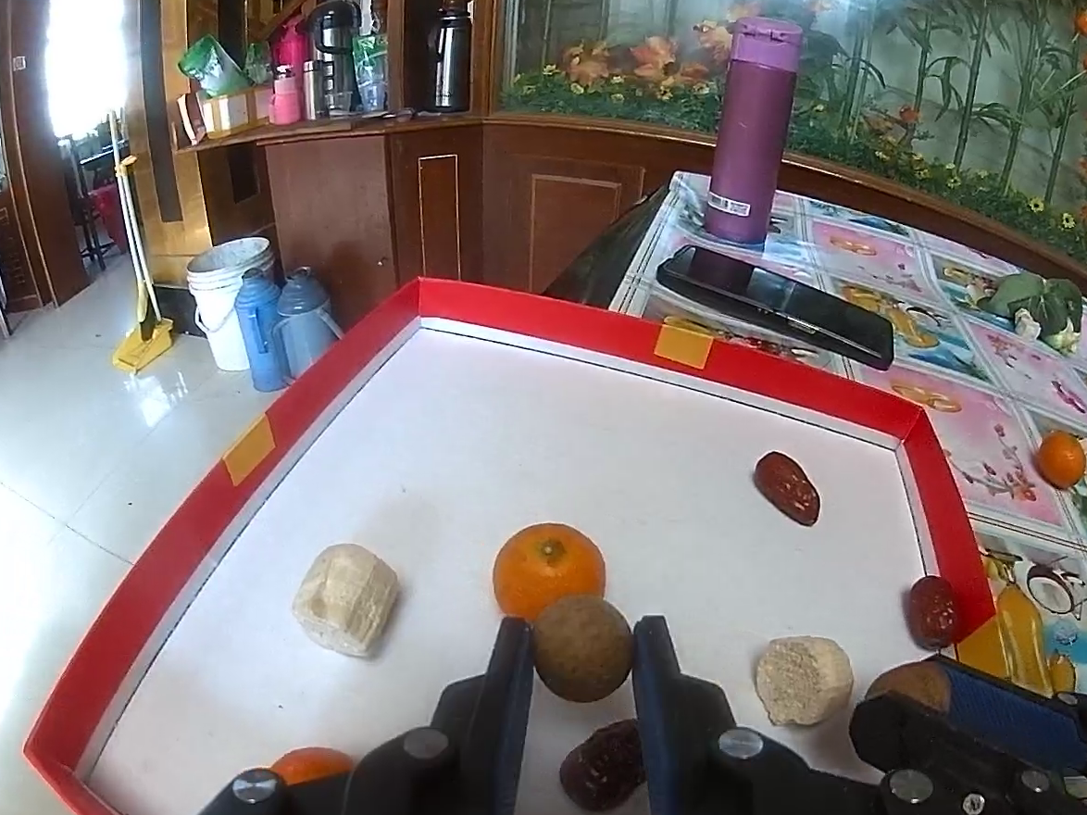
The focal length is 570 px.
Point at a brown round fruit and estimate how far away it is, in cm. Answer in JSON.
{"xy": [581, 648], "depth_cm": 11.1}
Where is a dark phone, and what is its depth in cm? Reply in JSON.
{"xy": [774, 304], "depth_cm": 35.0}
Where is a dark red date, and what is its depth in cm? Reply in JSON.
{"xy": [603, 764], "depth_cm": 12.2}
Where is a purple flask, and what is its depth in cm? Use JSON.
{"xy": [751, 128], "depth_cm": 41.0}
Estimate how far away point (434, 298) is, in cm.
26.6
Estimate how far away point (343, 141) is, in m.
1.139
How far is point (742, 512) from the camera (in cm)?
21.0
